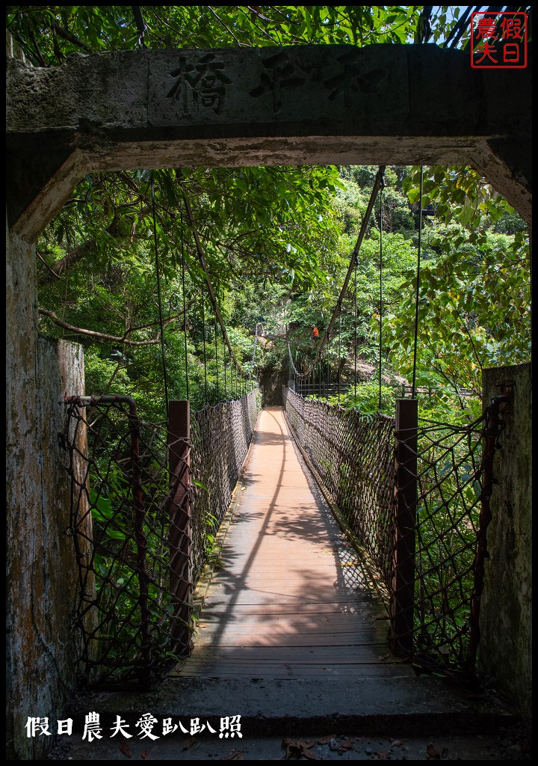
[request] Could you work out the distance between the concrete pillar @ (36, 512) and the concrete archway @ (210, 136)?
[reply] About 169 centimeters.
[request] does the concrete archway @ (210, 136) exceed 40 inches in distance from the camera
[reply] Yes.
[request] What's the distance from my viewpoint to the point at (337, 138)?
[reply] About 229 centimeters.
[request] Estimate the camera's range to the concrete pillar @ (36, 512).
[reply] About 221 centimeters.
